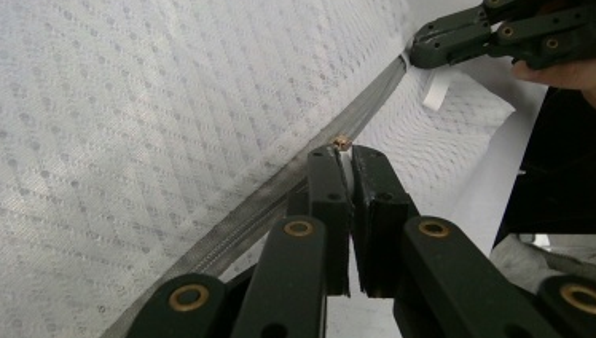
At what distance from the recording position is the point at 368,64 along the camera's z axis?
0.184 metres

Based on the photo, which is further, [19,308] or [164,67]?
[164,67]

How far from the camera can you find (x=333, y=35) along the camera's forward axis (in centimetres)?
17.3

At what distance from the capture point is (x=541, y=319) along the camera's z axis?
0.048 metres

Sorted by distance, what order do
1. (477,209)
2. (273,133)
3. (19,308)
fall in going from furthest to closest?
1. (477,209)
2. (273,133)
3. (19,308)

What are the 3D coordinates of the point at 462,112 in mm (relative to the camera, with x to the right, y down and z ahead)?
(100, -34, 205)

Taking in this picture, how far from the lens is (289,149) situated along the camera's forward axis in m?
0.148

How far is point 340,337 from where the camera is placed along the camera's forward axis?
147mm

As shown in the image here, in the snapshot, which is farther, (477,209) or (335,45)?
(477,209)

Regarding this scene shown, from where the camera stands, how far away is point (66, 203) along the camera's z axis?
102 millimetres

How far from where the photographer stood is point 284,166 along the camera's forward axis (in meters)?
0.145

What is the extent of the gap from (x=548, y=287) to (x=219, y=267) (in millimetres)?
87

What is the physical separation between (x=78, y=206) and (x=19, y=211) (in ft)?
0.044

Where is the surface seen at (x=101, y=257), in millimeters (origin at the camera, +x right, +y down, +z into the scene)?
(-59, 26, 105)

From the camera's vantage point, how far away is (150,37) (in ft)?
0.402

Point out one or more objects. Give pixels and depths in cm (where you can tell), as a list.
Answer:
- mesh [131,99]
- zip [290,195]
- small white tag [435,86]: 20.1 cm

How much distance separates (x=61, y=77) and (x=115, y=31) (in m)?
0.024
